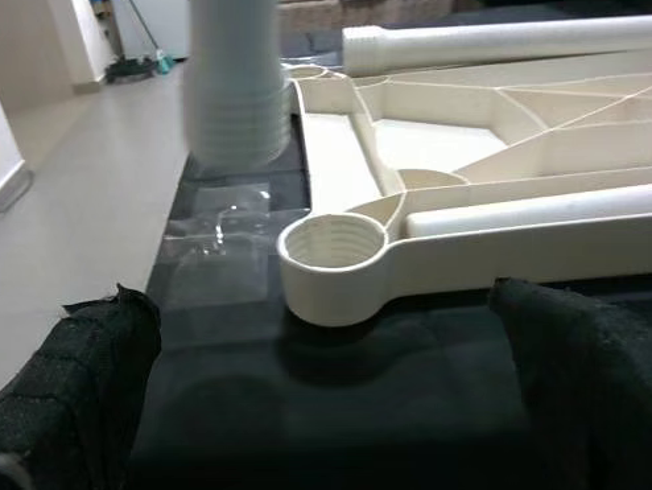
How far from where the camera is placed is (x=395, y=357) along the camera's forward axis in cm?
22.2

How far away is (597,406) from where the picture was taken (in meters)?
0.07

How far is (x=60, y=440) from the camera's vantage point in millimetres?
61

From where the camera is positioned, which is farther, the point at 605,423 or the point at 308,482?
the point at 308,482

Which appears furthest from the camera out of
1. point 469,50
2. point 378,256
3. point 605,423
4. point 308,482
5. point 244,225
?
point 469,50

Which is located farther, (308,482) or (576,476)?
(308,482)

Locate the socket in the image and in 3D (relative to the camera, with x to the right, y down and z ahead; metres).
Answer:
[331,248], at (0.002, 0.002, 0.251)

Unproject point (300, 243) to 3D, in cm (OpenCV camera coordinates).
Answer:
(-1.2, 0.0, 24.6)

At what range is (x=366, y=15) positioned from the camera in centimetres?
119.6

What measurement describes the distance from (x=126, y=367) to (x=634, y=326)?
73 millimetres

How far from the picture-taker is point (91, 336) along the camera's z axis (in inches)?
3.00

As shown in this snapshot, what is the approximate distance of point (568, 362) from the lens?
0.08m

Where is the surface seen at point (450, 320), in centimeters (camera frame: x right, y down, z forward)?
(5.4, 3.3, 23.9)

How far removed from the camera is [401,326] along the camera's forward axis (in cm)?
23.9

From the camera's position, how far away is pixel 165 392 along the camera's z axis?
210 millimetres

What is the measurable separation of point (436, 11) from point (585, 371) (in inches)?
49.90

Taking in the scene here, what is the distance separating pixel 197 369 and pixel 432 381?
3.74 inches

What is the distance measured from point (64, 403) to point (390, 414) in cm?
15.0
